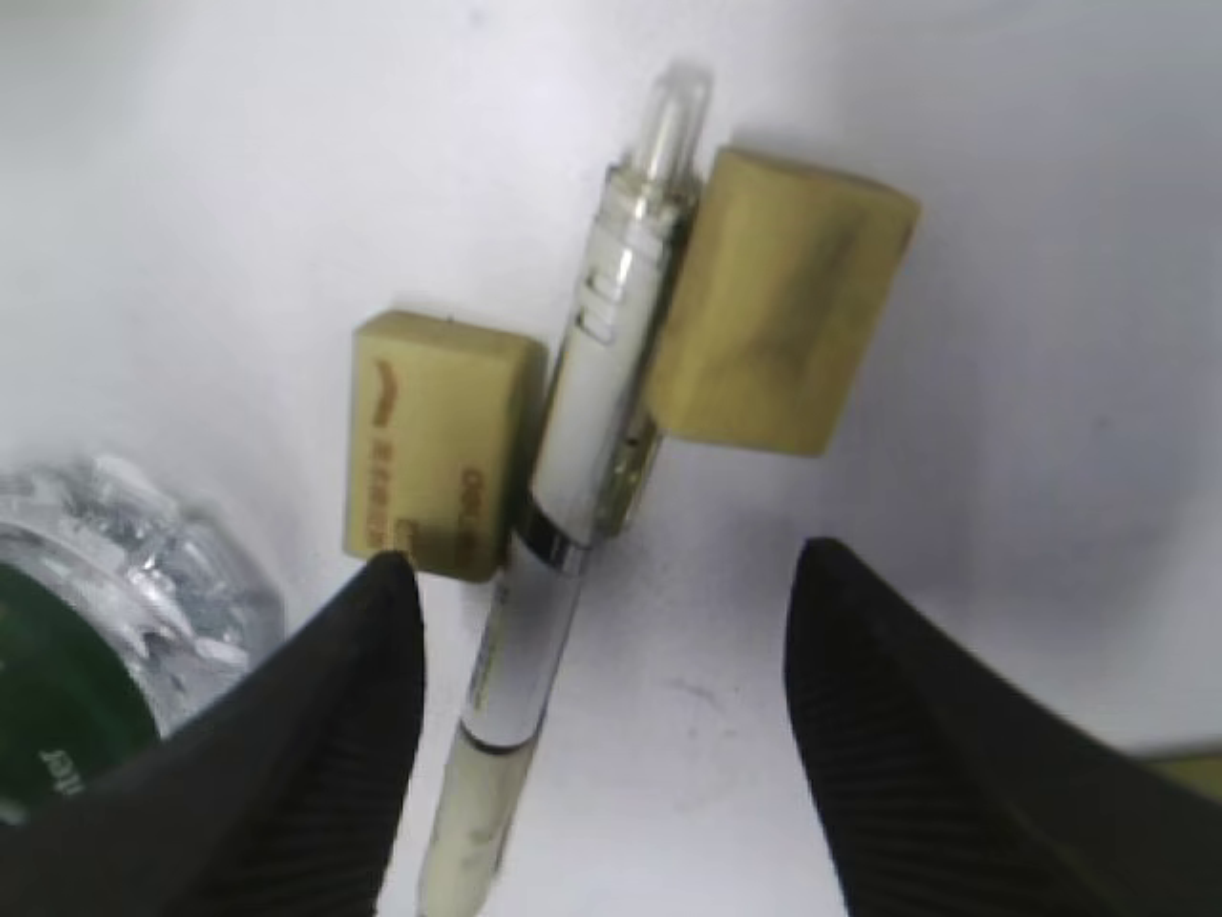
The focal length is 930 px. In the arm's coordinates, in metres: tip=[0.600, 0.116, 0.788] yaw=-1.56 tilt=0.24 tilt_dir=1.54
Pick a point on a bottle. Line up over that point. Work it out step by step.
Bottle: at (77, 633)
Where the gripper would land: (628, 564)
Gap right in the picture ≈ -0.061 m
Gap up in the picture ≈ 0.003 m
Picture right, in the arm's axes = (cos(yaw), sin(yaw)) = (cos(-1.56), sin(-1.56)) = (0.011, -1.000)
Picture up, in the arm's axes = (-sin(yaw), cos(yaw)) = (1.000, 0.011)
Move = gap right × picture right + gap up × picture up = -0.061 × (0.011, -1.000) + 0.003 × (1.000, 0.011) = (0.002, 0.061) m
Goal = tip + move = (0.600, 0.116) + (0.002, 0.061) = (0.602, 0.177) m
Length of the move = √(0.002² + 0.061²) = 0.061 m
Lined up already (within 0.02 m)? 0.061 ≥ 0.02, so no
